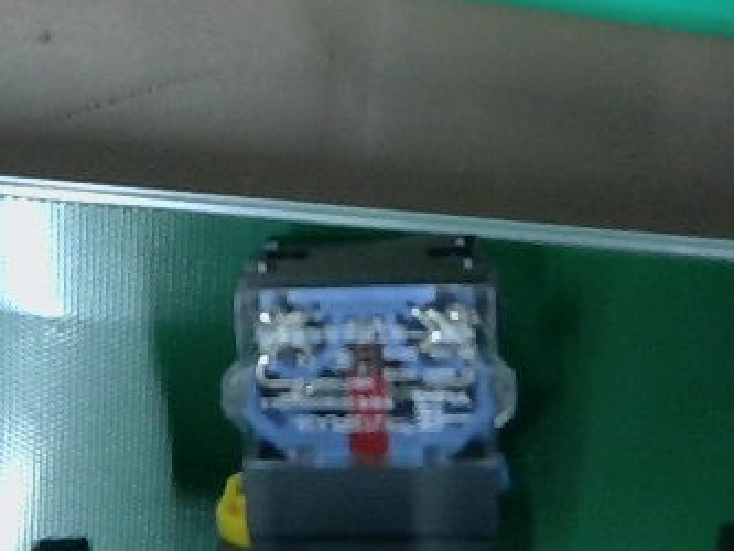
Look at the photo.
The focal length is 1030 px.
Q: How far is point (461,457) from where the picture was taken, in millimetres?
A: Approximately 141 mm.
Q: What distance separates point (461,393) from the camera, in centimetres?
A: Approximately 13.8 cm.
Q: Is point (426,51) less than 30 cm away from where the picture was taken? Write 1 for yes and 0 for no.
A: 1
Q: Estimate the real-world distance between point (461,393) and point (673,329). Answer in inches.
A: Approximately 1.6 in.
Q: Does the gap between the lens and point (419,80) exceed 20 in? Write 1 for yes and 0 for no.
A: 0
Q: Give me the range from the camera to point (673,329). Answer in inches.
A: Approximately 6.2 in.
